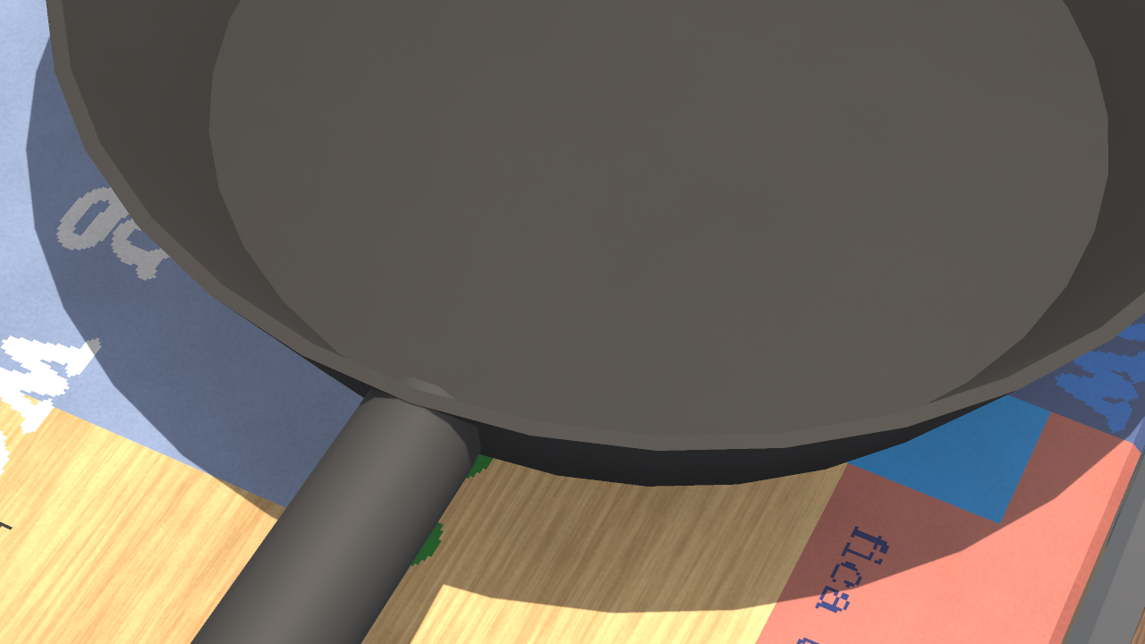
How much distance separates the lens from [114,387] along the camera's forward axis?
17.95 inches

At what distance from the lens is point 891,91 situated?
504 millimetres

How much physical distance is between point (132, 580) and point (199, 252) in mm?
60

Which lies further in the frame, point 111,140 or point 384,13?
point 384,13

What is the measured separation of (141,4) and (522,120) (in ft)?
0.263

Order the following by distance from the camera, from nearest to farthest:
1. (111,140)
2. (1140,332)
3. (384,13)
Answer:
1. (111,140)
2. (1140,332)
3. (384,13)

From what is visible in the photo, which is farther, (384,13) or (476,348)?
(384,13)

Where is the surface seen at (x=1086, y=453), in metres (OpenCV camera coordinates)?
(0.096, 0.025, 0.452)

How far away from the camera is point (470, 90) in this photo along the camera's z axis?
0.501 metres

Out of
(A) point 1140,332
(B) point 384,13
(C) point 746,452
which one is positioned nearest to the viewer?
(C) point 746,452

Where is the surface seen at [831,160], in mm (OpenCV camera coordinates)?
(53, -33, 491)

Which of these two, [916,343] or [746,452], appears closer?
[746,452]

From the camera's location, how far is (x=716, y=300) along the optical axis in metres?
0.467

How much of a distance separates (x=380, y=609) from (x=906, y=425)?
0.092m

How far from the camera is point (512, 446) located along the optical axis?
42.0 centimetres

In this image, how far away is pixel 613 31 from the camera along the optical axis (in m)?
0.513

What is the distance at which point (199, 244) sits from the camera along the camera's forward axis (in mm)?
440

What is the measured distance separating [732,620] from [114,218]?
15.1 cm

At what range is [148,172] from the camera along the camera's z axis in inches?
17.66

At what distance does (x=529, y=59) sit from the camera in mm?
507

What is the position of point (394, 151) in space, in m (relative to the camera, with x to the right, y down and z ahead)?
(-0.036, -0.035, 0.490)

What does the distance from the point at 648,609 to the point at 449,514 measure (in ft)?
0.134

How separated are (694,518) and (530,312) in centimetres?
5.4
